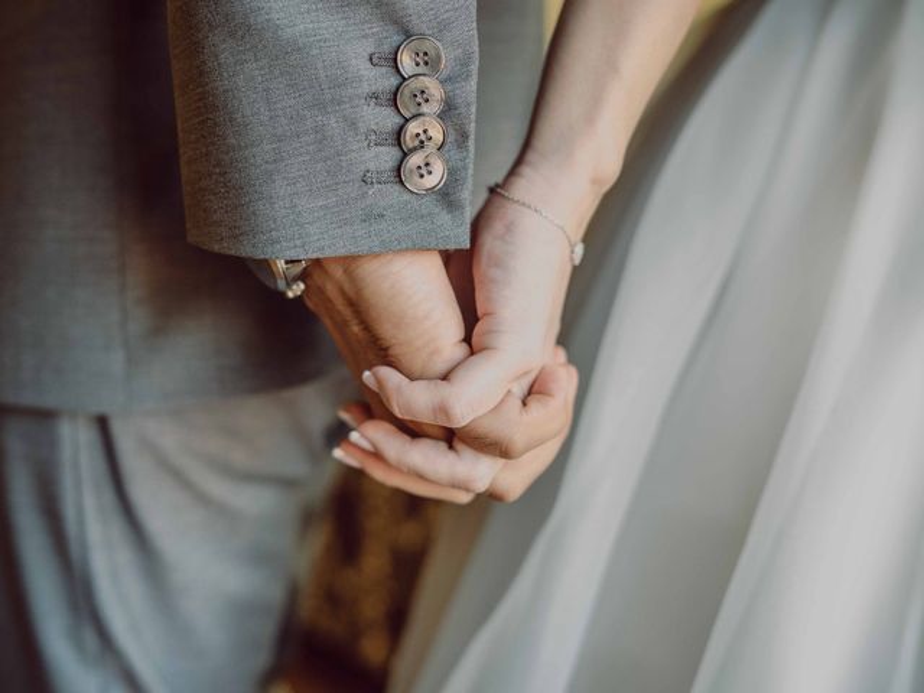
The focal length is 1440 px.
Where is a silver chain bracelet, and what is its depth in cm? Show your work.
Pixel: (545, 217)
Edge pixels: (494, 184), (582, 253)
Apparent size = √((582 - 494)² + (253 - 184)²) = 112 px
Physical size ≈ 4.7 cm
Distance from the camera = focal length × physical size / apparent size = 1440 × 4.7 / 112 = 60.4 cm
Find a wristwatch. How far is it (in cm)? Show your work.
Pixel: (282, 275)
Edge pixels: (247, 263), (303, 282)
Apparent size = √((303 - 247)² + (282 - 263)²) = 59 px
Physical size ≈ 2.3 cm
Distance from the camera = focal length × physical size / apparent size = 1440 × 2.3 / 59 = 56.1 cm
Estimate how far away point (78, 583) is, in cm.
67.0
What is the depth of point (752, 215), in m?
0.61
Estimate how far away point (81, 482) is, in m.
0.66
